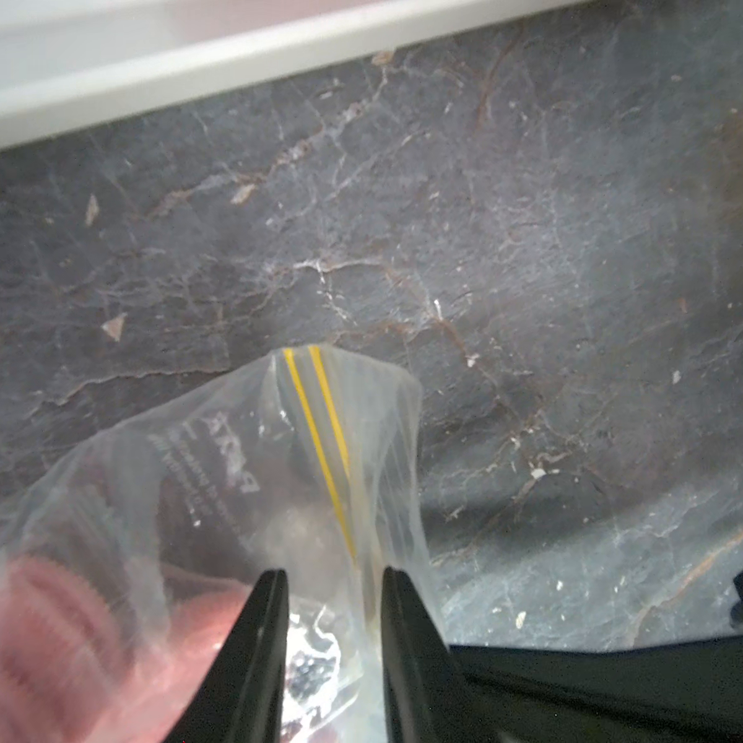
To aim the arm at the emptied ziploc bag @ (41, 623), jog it 6.3 cm left and 0.0 cm down.
